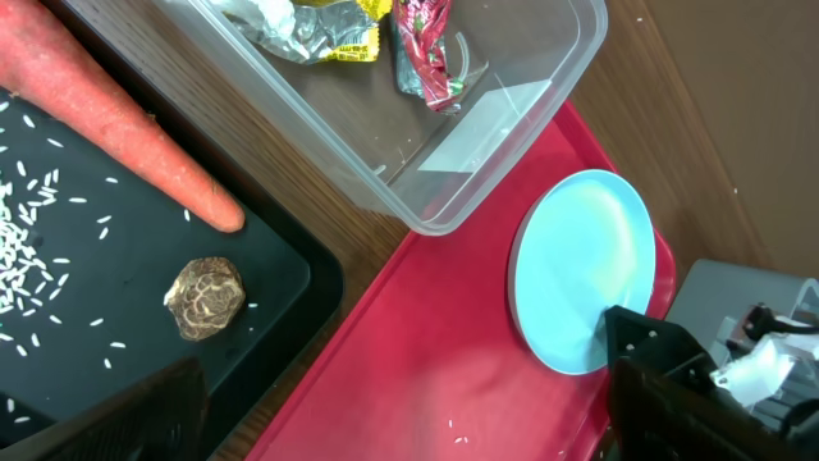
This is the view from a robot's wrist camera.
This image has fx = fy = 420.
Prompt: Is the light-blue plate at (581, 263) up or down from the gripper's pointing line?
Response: down

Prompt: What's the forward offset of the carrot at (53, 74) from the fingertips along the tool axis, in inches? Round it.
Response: 5

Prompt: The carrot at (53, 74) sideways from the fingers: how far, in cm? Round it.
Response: 15 left

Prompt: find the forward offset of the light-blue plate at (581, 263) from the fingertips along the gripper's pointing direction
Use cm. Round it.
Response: 27

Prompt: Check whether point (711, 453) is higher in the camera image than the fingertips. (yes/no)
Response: No

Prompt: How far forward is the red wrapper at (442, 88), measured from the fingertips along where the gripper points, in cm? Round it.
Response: 22

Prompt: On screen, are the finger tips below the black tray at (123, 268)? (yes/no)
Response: Yes

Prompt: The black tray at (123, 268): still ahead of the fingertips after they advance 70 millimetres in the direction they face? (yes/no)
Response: Yes

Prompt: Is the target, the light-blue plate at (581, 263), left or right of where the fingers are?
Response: right

